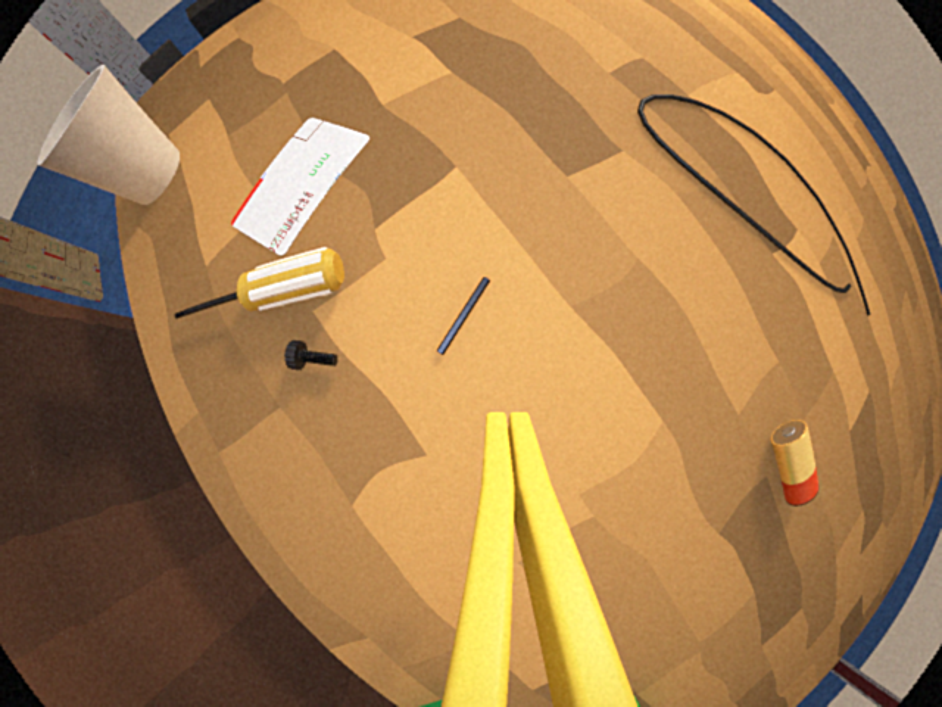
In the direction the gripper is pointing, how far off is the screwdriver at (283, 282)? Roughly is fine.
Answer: 68 millimetres.
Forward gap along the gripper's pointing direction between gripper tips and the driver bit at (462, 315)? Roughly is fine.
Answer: 72 millimetres.
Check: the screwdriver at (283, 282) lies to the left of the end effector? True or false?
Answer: True.
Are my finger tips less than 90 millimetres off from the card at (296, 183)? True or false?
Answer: False.
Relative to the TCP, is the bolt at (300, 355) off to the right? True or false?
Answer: False.
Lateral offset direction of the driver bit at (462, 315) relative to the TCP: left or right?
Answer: Left.
